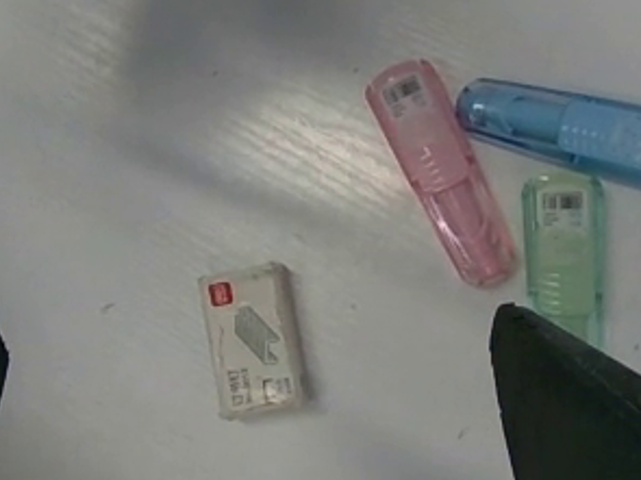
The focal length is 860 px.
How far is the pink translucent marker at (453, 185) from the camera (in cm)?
31.0
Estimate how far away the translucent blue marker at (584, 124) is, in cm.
29.1
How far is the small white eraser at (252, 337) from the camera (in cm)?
30.9
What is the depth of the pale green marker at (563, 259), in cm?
28.3
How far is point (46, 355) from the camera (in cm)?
34.6
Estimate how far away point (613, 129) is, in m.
0.288
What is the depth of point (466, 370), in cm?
30.5
